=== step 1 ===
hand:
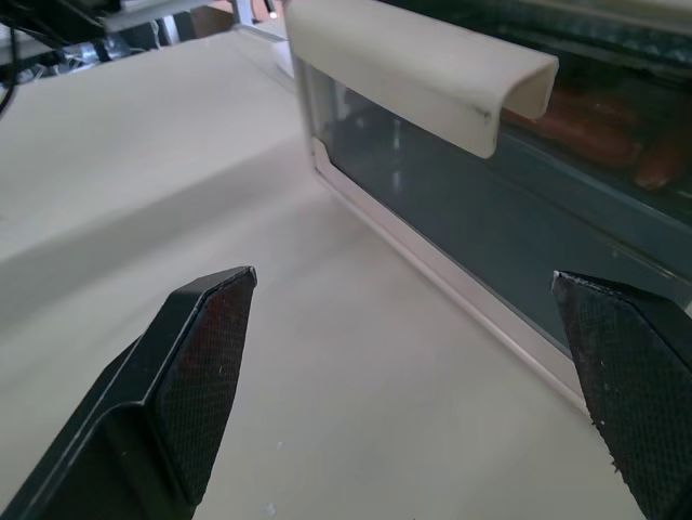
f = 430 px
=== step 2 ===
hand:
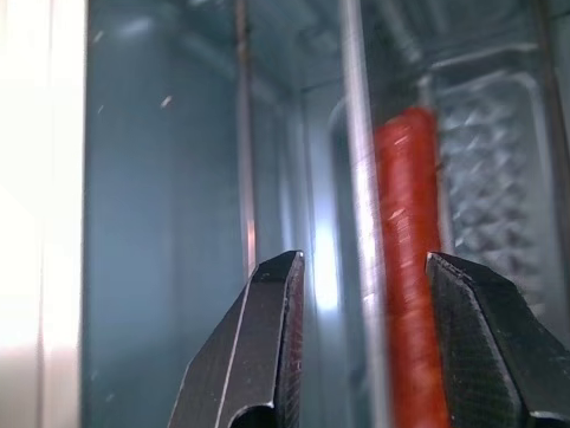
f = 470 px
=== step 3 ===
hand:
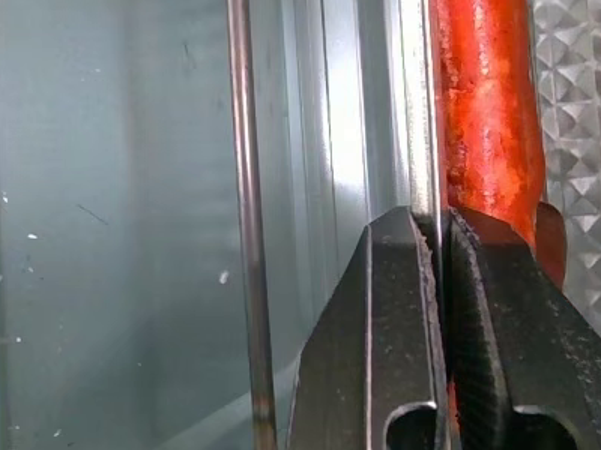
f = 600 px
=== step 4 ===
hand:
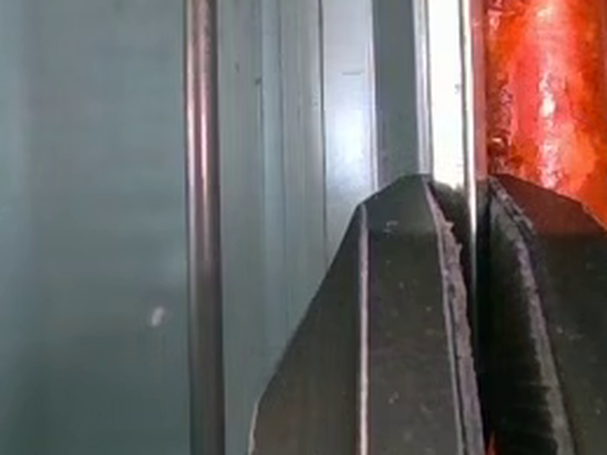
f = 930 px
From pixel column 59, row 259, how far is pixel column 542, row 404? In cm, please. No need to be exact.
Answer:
17
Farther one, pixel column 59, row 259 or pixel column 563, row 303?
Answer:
pixel column 59, row 259
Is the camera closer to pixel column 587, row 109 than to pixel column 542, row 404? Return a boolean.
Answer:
False
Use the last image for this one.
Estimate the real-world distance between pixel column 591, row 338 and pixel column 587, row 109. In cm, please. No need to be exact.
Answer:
4
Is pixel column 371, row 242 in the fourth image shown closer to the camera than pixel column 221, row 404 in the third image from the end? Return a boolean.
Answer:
False
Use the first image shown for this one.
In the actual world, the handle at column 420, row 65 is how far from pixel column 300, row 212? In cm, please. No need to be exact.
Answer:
21
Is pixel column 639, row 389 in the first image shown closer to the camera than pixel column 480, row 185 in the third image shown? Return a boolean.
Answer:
True
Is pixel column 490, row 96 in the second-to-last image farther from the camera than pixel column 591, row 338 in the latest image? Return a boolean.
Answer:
True
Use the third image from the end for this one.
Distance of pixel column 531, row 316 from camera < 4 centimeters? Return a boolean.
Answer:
False
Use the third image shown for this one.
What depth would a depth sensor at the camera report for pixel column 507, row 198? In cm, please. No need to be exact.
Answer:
9
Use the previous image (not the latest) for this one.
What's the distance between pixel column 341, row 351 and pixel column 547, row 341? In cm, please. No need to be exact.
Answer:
2
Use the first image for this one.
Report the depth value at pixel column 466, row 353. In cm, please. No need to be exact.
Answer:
24
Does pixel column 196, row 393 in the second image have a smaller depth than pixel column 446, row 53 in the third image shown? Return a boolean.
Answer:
True
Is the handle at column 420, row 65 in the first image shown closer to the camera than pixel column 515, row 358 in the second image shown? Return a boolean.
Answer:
False
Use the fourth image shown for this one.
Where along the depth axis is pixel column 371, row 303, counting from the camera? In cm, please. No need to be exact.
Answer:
7
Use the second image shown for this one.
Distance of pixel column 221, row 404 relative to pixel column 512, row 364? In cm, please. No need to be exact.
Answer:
4
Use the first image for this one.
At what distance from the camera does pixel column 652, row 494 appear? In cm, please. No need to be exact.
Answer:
7
